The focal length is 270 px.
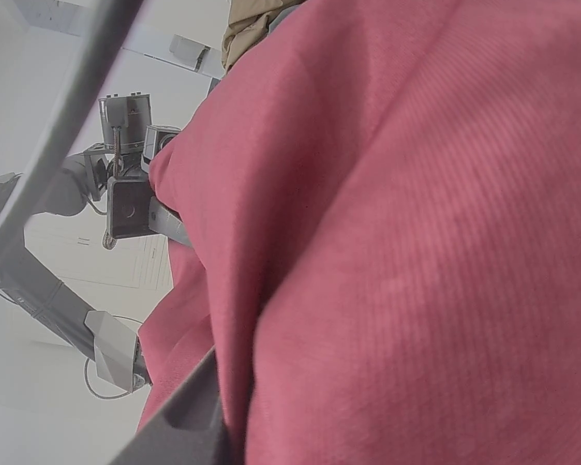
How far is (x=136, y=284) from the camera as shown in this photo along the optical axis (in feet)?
8.25

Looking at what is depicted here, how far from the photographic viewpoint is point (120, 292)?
2418 mm

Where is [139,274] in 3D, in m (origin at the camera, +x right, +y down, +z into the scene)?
(-1.536, 0.471, 2.521)

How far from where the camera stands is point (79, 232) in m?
2.17

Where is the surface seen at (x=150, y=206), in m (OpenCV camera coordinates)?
(-0.118, -0.020, 0.208)

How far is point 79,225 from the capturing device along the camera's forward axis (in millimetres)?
2159

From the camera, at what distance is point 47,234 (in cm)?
197.6

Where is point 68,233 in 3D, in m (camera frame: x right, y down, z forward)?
(-2.128, 0.072, 2.098)

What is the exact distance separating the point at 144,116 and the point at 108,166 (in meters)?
0.07

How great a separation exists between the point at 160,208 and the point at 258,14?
54.5cm

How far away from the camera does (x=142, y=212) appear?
0.21 m

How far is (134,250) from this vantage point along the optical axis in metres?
2.48

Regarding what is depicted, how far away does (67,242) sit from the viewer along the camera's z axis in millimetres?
2099

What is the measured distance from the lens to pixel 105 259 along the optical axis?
2331 millimetres
